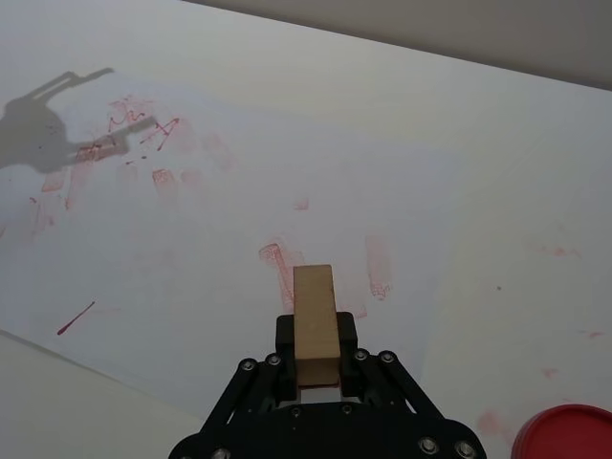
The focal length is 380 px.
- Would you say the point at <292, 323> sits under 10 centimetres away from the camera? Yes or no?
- no
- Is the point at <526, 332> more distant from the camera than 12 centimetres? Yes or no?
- yes
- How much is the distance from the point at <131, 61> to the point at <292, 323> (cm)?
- approximately 27.0 centimetres
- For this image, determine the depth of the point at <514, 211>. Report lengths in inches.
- approximately 9.3 inches
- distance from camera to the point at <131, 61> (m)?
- approximately 0.308 metres
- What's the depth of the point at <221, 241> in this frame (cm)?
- approximately 22.5 centimetres
